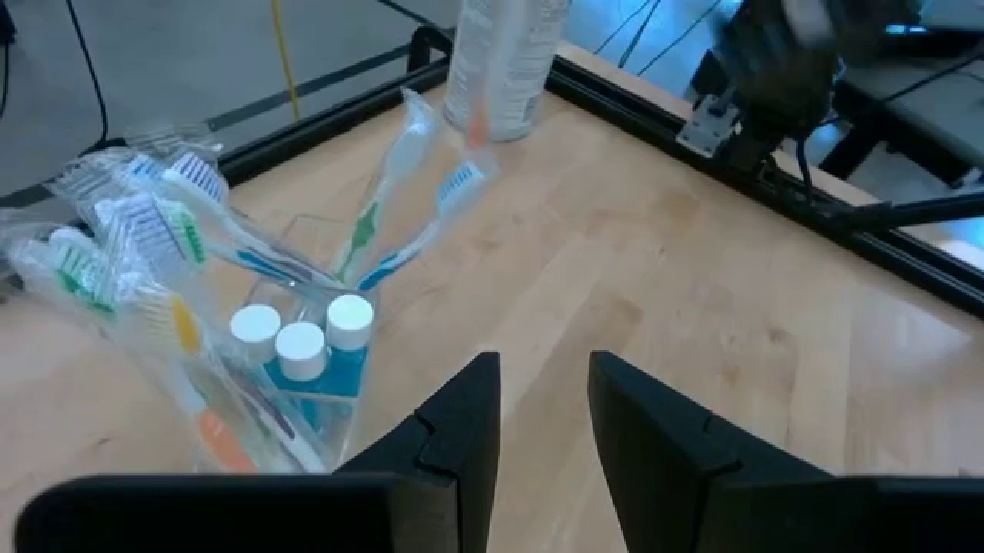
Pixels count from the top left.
> what correction lines the end effector up with the toothbrush at pixel (463, 186)? horizontal and vertical
Left by 1.0 inches, then up by 0.7 inches.
> Which way is the white cap at pixel (349, 307) from the fingertips, left or right, and how far?
Left by 3.3 inches.
> How much reach is still needed along the approach axis to get level with the toothbrush at pixel (463, 186)?
5.2 inches.
